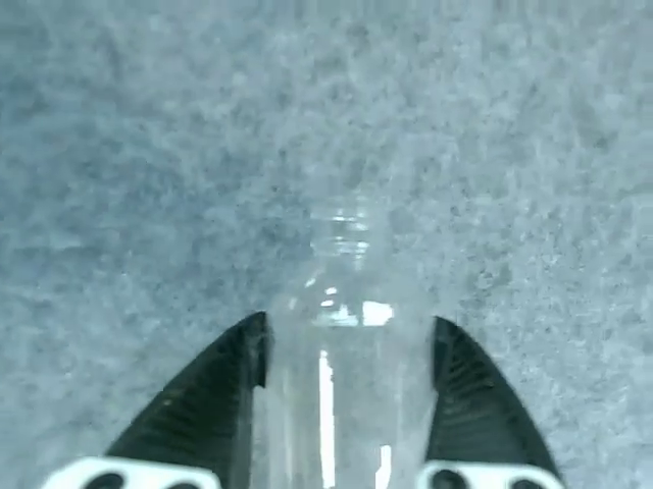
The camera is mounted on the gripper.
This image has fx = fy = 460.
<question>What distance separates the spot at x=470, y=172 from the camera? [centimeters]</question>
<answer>15.2 centimeters</answer>
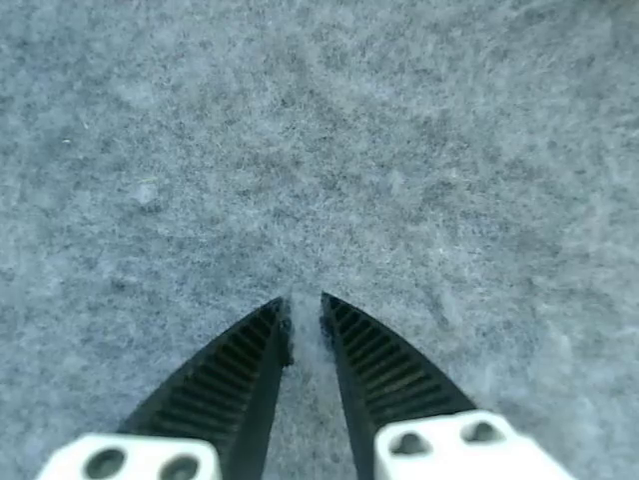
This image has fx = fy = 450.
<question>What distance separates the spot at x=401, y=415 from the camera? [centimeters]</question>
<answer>8.3 centimeters</answer>
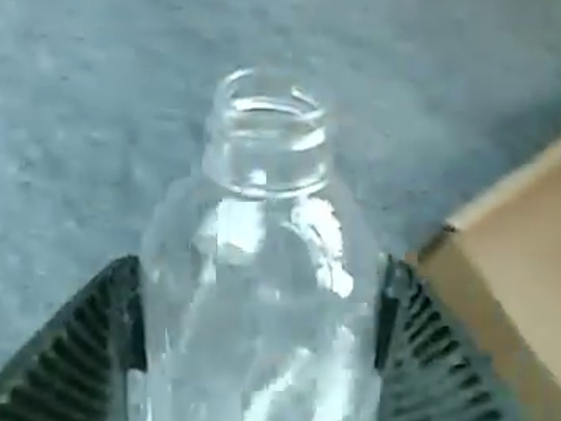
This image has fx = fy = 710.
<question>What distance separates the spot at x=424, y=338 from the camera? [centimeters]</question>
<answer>10.8 centimeters</answer>
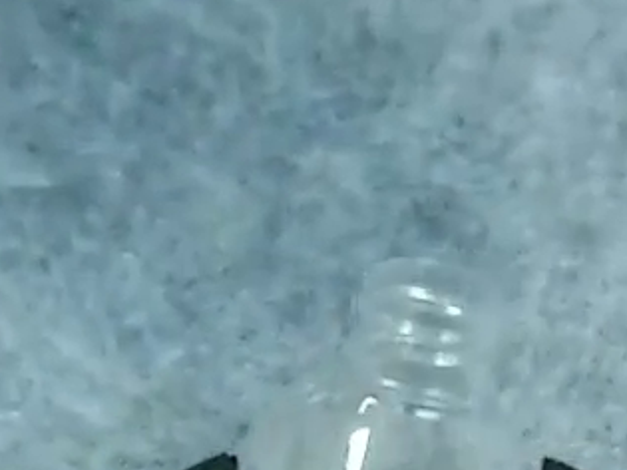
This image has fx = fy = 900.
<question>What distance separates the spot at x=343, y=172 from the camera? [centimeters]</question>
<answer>12.3 centimeters</answer>
